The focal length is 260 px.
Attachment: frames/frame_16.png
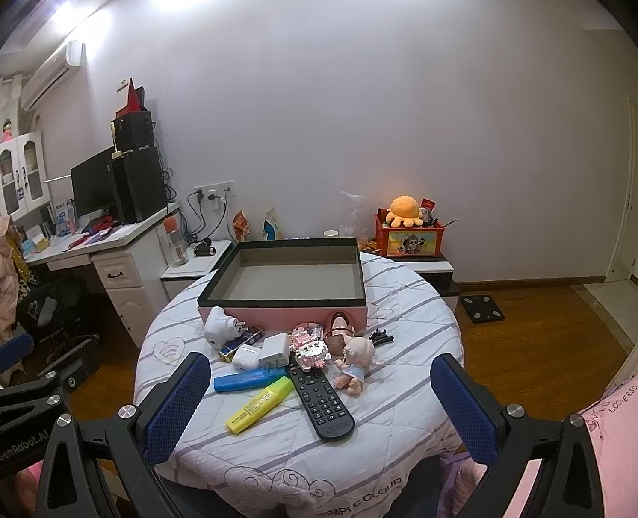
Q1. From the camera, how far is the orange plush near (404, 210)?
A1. The orange plush near (404, 210) appears at a camera distance of 1215 mm.

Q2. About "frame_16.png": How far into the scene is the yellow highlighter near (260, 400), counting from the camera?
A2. The yellow highlighter near (260, 400) has a depth from the camera of 285 mm.

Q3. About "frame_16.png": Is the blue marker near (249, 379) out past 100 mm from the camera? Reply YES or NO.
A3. YES.

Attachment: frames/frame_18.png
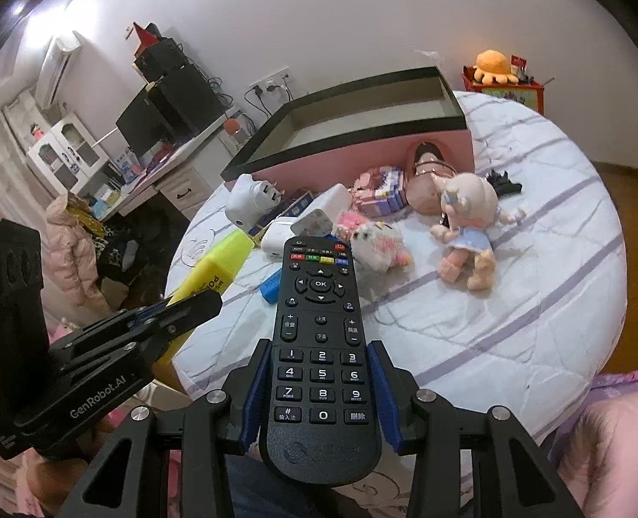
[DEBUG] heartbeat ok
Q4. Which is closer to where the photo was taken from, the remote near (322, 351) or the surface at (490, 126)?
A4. In this photo, of the remote near (322, 351) and the surface at (490, 126), the one closer to the camera is the remote near (322, 351).

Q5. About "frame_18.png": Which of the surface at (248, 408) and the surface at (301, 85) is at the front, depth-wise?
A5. Comparing how far the surface at (248, 408) and the surface at (301, 85) are from the camera, the nearer is the surface at (248, 408).

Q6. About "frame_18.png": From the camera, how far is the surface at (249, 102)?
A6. The depth of the surface at (249, 102) is 1197 mm.

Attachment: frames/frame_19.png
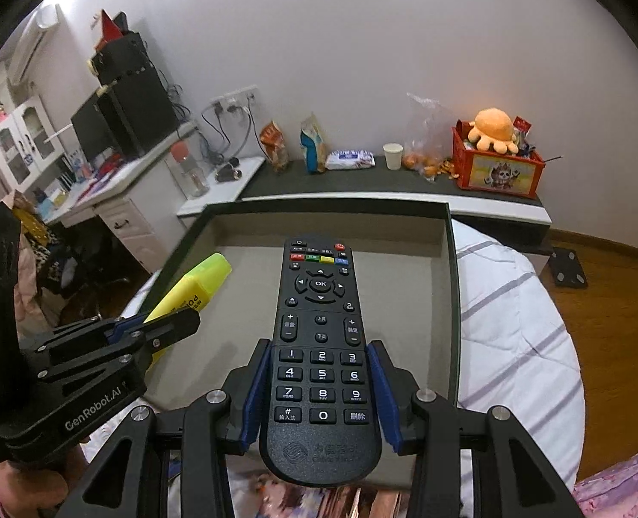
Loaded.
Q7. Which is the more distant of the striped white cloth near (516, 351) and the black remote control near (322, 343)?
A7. As for the striped white cloth near (516, 351) and the black remote control near (322, 343), the farther away is the striped white cloth.

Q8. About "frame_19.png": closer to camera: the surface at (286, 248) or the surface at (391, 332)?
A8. Checking the surface at (286, 248) against the surface at (391, 332), the one with less depth is the surface at (286, 248).

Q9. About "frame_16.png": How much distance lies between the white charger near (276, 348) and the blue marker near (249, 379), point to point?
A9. The estimated distance from the blue marker near (249, 379) to the white charger near (276, 348) is 58 mm.

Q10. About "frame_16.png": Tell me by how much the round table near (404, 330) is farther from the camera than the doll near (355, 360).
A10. Measured from the camera, the round table near (404, 330) sits behind the doll near (355, 360) by 82 mm.

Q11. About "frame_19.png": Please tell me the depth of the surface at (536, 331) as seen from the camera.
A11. Along the camera's viewing axis, the surface at (536, 331) is 174 mm out.

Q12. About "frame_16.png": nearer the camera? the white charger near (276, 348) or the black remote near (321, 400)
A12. Of the white charger near (276, 348) and the black remote near (321, 400), the shallower in depth is the black remote.

